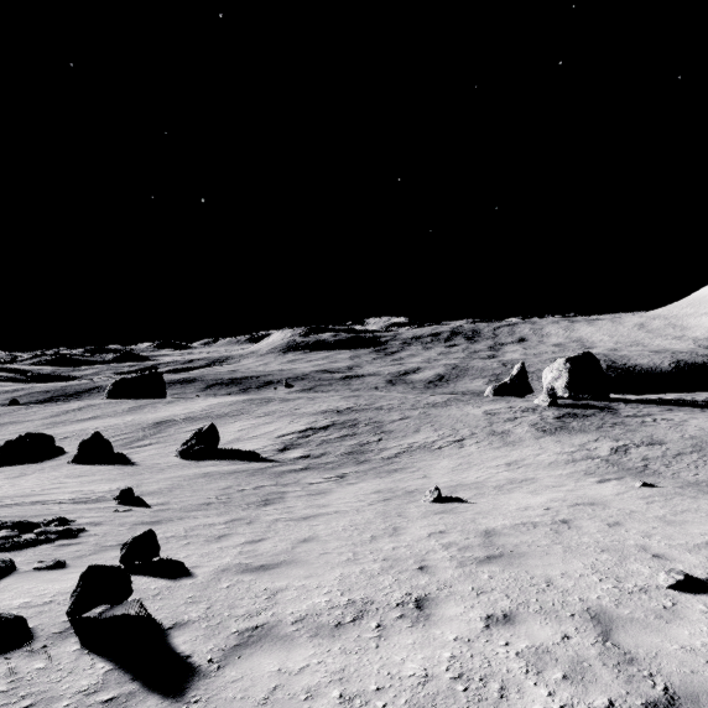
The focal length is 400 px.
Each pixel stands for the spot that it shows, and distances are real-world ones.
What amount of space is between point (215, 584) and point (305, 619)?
1.99 metres

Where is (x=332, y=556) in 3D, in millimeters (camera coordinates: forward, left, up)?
(7602, 401, -3937)

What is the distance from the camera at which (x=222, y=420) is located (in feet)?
144

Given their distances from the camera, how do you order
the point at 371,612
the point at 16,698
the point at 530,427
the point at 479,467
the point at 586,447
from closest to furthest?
the point at 16,698 → the point at 371,612 → the point at 479,467 → the point at 586,447 → the point at 530,427

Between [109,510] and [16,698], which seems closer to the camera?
[16,698]

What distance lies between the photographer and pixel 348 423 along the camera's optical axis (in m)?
35.7

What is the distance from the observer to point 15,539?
893cm

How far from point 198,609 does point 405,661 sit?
9.86ft

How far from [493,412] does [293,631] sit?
34993 millimetres

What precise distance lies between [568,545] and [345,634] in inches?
212

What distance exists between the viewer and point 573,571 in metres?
6.24

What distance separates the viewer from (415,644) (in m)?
4.28

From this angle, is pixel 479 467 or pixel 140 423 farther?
pixel 140 423

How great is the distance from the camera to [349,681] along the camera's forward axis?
3691mm

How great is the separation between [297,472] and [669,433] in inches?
874

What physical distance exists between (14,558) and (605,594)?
1051 centimetres

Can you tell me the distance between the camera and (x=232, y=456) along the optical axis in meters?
26.4

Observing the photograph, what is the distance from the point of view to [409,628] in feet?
15.3

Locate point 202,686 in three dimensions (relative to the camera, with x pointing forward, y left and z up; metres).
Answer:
(3.76, 1.42, -3.15)

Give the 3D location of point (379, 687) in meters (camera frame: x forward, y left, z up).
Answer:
(3.57, -0.24, -3.06)

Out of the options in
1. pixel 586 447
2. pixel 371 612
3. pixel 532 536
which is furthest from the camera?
pixel 586 447

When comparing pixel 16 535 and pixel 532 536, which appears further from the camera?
pixel 16 535

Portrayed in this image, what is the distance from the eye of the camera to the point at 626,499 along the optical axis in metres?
11.2
